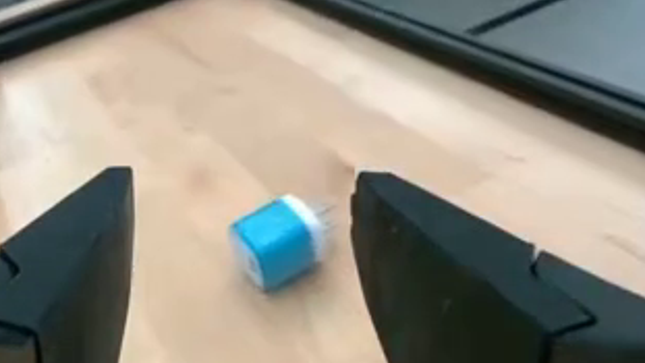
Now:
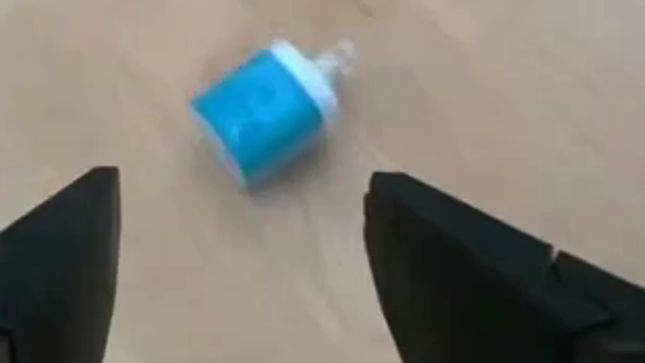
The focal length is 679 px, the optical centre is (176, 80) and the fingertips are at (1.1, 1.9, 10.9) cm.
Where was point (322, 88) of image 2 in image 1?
[313, 220]
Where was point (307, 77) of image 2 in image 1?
[304, 214]
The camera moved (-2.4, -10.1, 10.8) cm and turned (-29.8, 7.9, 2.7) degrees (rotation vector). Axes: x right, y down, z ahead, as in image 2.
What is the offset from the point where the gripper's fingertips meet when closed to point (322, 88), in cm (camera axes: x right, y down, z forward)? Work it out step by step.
In image 1: (313, 220)
Lens distortion: small
Without the rotation = (313, 220) rotated by (29.8, -7.9, -2.7) degrees = (216, -147)
Shift in y = -147 - 88 = -235 px
Pixels from centre = -147 - 80 = -227 px
Depth = (focal length * move down - pixels from centre * move ahead) / shift = (679 * (-10.1) - (-227) * 10.8) / (-235) = (-6857.9 - (-2451.6)) / (-235) = -4406.3 / (-235) = 18.8 cm
Right of the camera = (x - centre x) * depth / focal length = (322 - 176) * 18.8 / 679 = 4.0 cm
Down from the camera = (y - centre y) * depth / focal length = (88 - 80) * 18.8 / 679 = 0.2 cm
From the fingertips = (right, down, depth) - fingertips = (4.0, 0.2, 18.8) - (1.1, 1.9, 10.9) = (2.9, -1.7, 7.9) cm
Between the fingers? no
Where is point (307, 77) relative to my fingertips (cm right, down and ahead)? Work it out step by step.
In image 1: (304, 214)
Lens distortion: small
Without the rotation = (304, 214) rotated by (29.8, -7.9, -2.7) degrees = (207, -153)
Shift in y = -153 - 77 = -230 px
Pixels from centre = -153 - 80 = -233 px
Depth = (focal length * move down - pixels from centre * move ahead) / shift = (679 * (-10.1) - (-233) * 10.8) / (-230) = (-6857.9 - (-2516.4)) / (-230) = -4341.5 / (-230) = 18.9 cm
Right of the camera = (x - centre x) * depth / focal length = (307 - 176) * 18.9 / 679 = 3.6 cm
Down from the camera = (y - centre y) * depth / focal length = (77 - 80) * 18.9 / 679 = -0.1 cm
From the fingertips = (right, down, depth) - fingertips = (3.6, -0.1, 18.9) - (1.1, 1.9, 10.9) = (2.5, -2.0, 8.0) cm
Between the fingers? no
